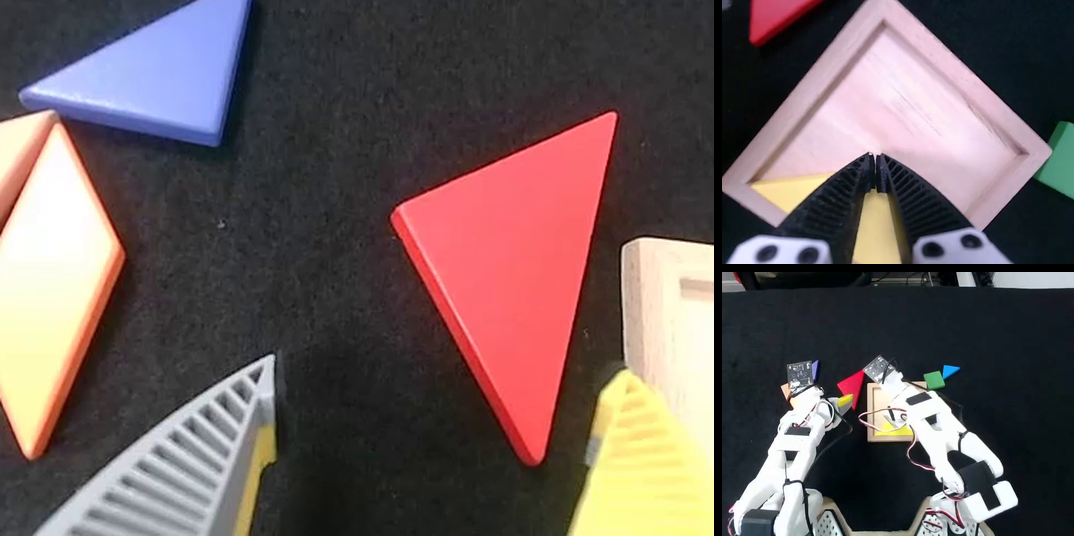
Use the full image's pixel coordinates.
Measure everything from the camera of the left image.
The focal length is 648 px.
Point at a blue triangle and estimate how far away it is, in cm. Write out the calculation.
Location: (156, 70)
Edges: (133, 31), (190, 142)
Apparent size = √((190 − 133)² + (142 − 31)²) = 125 px
Physical size ≈ 3.3 cm
Depth = focal length × physical size / apparent size = 648 × 3.3 / 125 = 17.1 cm
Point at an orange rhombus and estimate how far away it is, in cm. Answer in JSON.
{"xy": [42, 285], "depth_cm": 14.4}
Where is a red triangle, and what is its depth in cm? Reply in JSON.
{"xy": [520, 255], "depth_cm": 15.5}
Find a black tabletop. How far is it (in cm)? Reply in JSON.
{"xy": [348, 112], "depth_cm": 17.4}
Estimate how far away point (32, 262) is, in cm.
14.5
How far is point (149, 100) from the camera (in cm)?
16.0
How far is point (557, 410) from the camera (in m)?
0.158
